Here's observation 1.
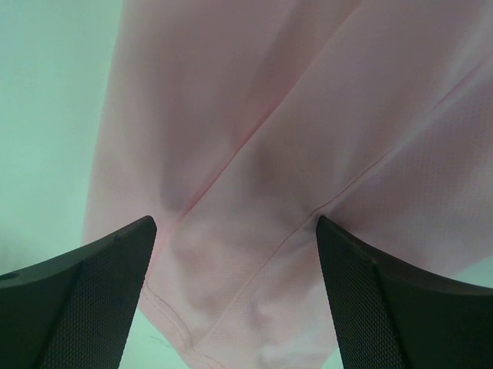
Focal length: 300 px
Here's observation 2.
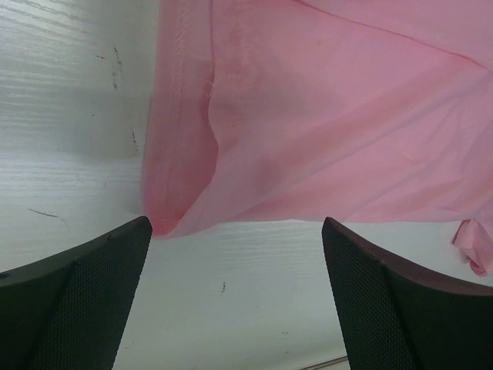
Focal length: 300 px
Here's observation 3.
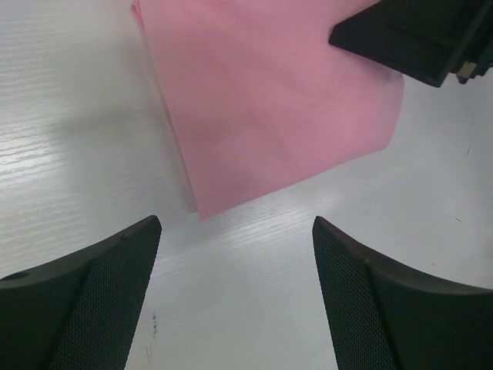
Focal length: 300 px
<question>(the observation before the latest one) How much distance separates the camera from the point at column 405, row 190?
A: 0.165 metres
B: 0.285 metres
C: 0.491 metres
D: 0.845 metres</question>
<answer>B</answer>
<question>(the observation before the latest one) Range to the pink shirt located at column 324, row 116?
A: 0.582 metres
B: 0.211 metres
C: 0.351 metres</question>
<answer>B</answer>
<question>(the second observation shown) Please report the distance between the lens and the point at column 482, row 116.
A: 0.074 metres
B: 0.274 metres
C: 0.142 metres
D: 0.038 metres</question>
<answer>B</answer>
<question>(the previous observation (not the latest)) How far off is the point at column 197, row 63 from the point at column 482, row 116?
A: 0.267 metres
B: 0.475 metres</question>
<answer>A</answer>
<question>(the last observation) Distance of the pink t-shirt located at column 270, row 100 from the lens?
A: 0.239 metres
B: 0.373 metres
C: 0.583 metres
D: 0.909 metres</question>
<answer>A</answer>
